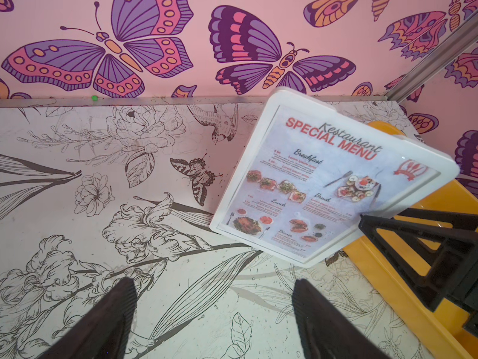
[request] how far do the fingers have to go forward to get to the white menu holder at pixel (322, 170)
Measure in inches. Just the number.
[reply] 4.5
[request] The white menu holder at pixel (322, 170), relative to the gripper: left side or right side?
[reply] right
